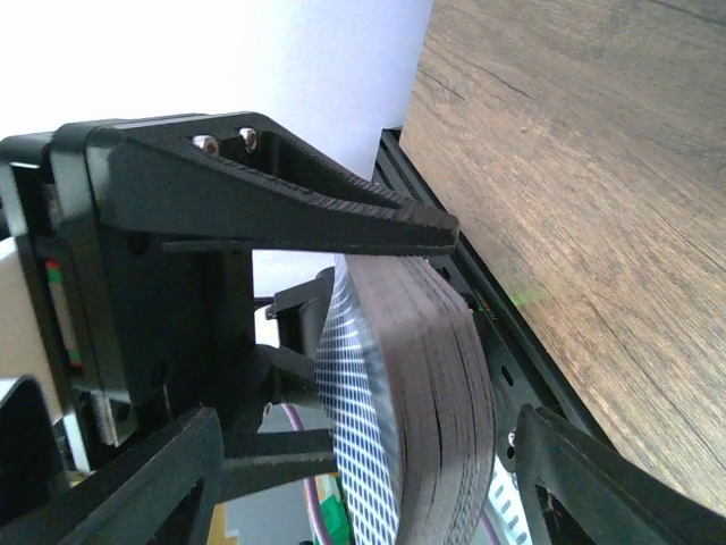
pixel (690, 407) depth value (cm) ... 19
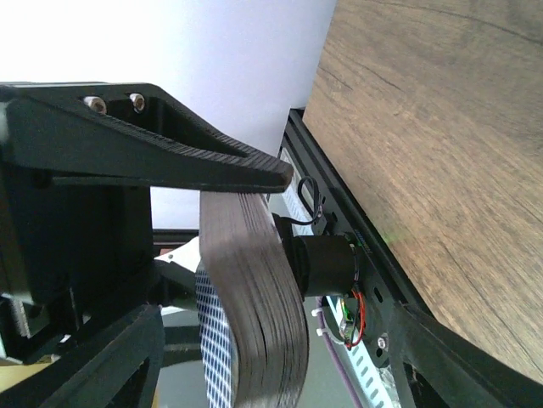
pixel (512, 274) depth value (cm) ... 20
